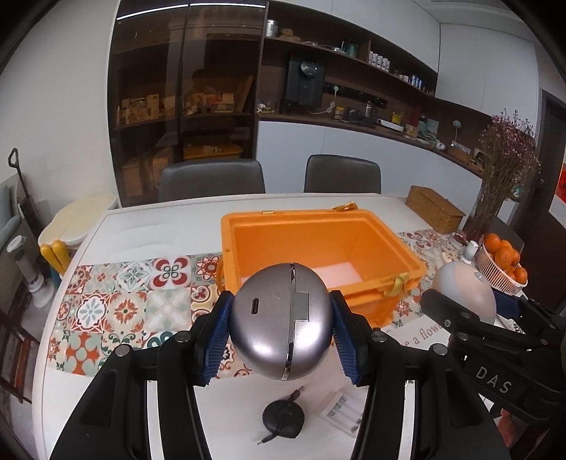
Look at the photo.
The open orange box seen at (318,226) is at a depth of 0.398 m.
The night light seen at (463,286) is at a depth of 0.111 m.
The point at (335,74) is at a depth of 1.284 m.
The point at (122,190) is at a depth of 1.055 m.
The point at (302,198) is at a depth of 0.779 m.
